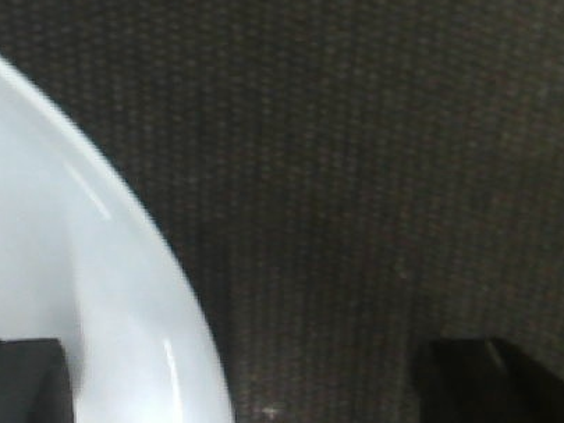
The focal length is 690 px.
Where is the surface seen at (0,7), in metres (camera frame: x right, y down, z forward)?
(-0.039, -0.029, 0.094)

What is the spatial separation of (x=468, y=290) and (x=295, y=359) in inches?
1.17

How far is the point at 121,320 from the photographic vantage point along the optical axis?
0.360 ft

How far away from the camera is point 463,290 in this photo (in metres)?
0.110

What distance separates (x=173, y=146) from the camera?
10.1 cm

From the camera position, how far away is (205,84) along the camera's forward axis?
0.098 m

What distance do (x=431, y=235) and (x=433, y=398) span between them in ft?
0.079

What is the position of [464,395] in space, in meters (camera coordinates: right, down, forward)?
(0.025, 0.025, 0.098)

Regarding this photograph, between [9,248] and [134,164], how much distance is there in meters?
0.025

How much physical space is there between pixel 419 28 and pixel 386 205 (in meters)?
0.026

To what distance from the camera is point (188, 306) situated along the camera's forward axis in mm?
107

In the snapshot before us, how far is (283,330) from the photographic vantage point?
0.113 m

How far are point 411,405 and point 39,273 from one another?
2.56 inches

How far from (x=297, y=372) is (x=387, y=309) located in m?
0.019

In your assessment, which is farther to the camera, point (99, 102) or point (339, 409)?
point (339, 409)

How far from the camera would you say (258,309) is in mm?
111

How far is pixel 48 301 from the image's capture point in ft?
0.360

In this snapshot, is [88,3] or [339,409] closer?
[88,3]

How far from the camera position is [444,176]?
103 millimetres

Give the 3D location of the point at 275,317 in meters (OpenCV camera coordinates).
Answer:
(-0.001, 0.017, 0.112)
